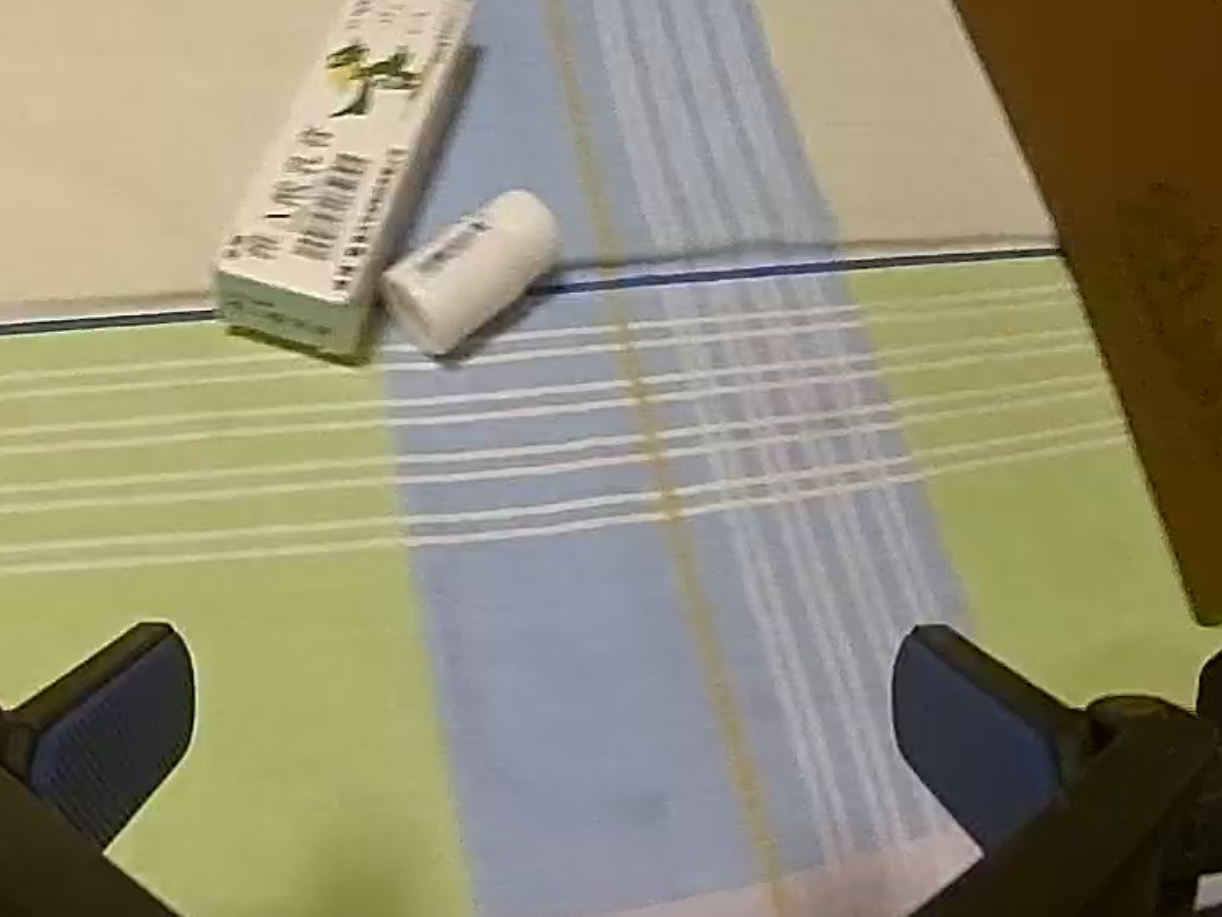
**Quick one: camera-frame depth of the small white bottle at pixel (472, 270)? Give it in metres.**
0.325 m, roughly.

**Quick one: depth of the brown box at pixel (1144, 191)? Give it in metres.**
0.341 m, roughly.

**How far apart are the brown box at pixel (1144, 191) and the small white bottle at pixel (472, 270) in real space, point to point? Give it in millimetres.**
Around 207 mm.

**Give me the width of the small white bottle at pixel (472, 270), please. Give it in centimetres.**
2.8 cm, roughly.

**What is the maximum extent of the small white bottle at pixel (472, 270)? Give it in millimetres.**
53 mm, roughly.

